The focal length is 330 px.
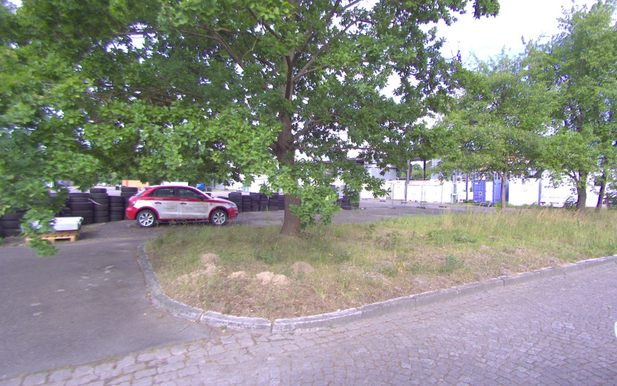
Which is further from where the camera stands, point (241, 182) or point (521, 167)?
point (521, 167)

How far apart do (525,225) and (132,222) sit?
1298 cm

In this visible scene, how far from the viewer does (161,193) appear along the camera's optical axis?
38.6ft

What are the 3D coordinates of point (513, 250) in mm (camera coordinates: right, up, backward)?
(4546, -1236, -7180)

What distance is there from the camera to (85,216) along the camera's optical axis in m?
11.7

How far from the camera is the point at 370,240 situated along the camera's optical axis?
814cm

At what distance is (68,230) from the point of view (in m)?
8.77

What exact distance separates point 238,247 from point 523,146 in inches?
588

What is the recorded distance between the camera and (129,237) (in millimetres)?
9379

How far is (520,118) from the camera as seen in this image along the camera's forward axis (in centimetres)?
1443

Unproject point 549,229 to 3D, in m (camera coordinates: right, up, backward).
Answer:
(7.28, -1.06, -9.74)

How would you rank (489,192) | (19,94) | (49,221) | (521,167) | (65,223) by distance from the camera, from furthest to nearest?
1. (489,192)
2. (521,167)
3. (65,223)
4. (19,94)
5. (49,221)

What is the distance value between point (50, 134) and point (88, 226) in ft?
28.0

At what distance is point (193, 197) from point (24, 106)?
8.81 meters

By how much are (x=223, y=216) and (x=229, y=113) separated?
877 cm

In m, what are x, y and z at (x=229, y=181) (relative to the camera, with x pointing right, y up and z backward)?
(-2.67, 0.38, -11.07)

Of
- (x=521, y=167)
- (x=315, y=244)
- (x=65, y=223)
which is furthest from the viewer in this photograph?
(x=521, y=167)

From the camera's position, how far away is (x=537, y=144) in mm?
13911

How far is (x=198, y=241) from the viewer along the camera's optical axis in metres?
7.31

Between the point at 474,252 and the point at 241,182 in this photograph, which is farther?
the point at 474,252

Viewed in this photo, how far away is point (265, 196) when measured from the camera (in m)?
3.68

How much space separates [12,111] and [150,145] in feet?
5.26

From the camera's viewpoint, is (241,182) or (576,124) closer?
(241,182)
